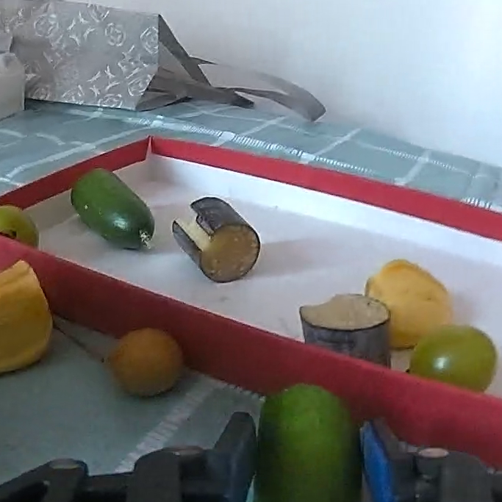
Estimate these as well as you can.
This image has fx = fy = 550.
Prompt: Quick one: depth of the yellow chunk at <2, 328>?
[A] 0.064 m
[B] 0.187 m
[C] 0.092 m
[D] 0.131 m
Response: B

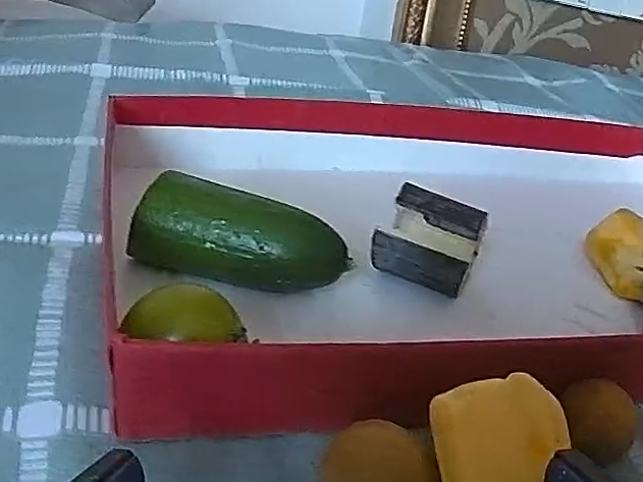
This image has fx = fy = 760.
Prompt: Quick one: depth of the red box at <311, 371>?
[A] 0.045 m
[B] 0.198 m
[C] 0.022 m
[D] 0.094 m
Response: B

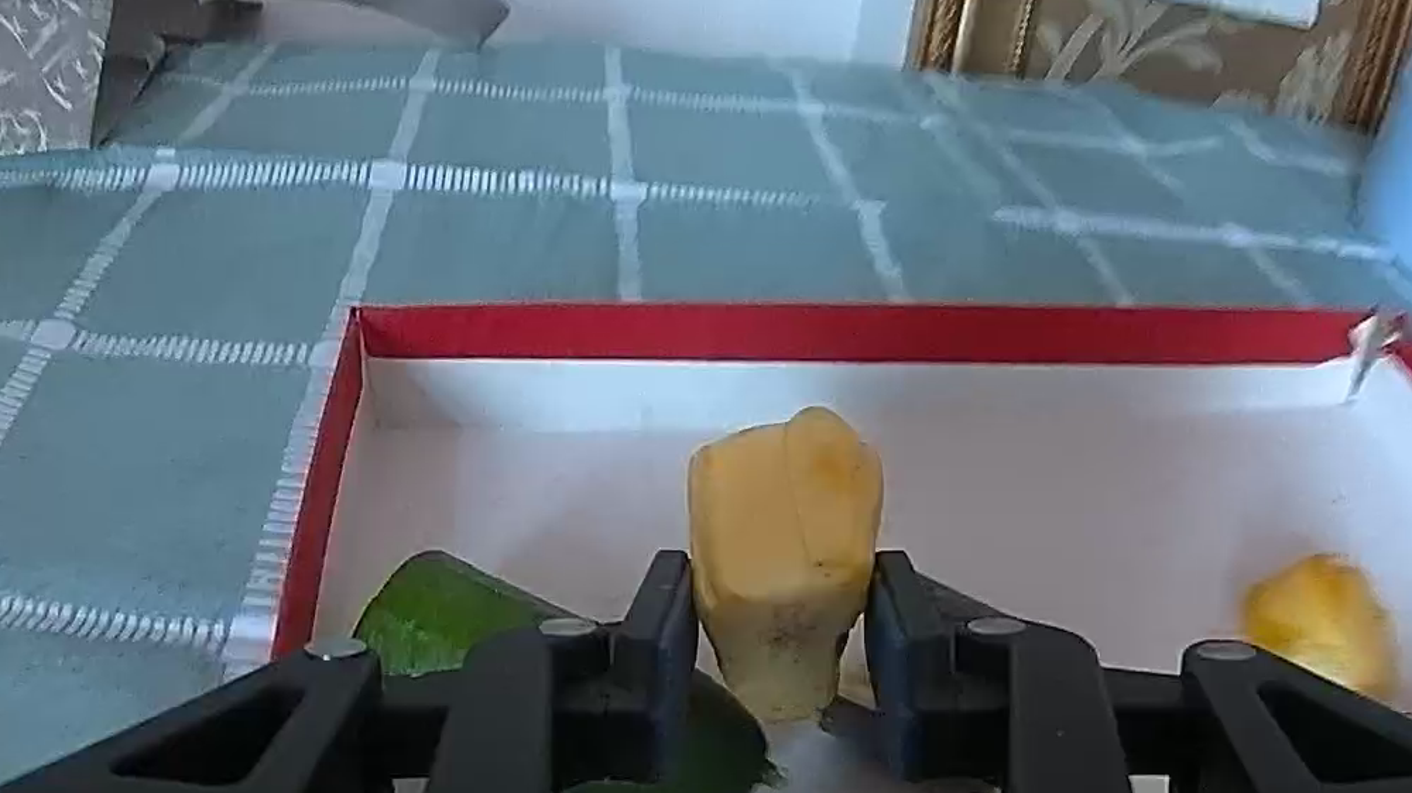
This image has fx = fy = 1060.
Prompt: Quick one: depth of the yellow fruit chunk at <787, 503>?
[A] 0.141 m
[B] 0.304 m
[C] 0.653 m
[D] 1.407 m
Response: A

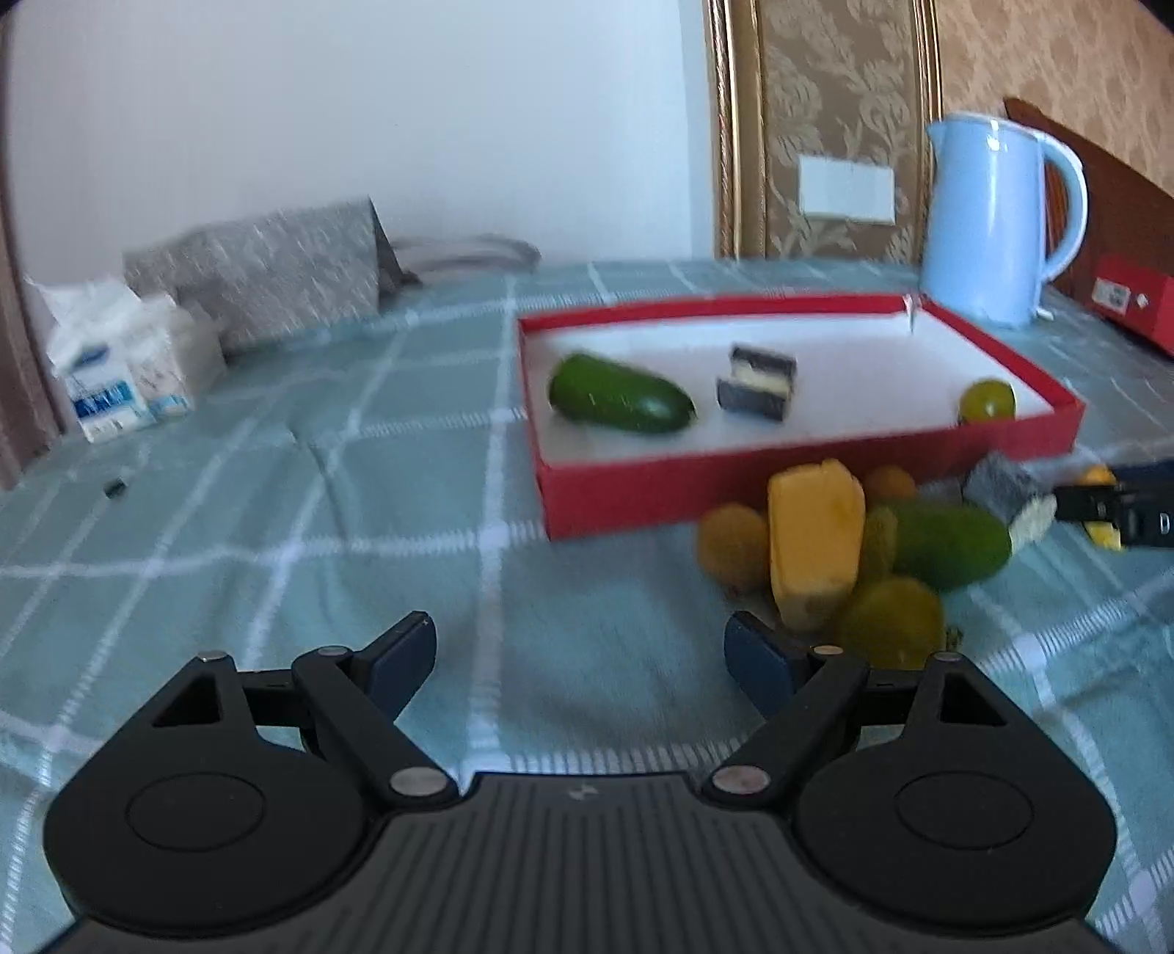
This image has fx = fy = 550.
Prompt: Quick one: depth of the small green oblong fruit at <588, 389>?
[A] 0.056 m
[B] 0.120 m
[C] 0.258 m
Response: C

